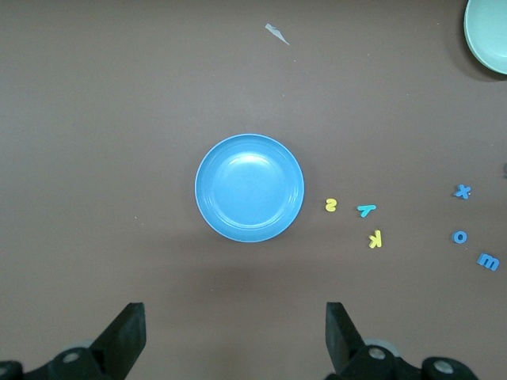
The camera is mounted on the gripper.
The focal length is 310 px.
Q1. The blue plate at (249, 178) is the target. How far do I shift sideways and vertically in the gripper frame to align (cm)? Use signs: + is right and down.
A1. [-0.3, -5.4]

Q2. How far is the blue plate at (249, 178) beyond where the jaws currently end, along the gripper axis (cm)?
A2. 41.4

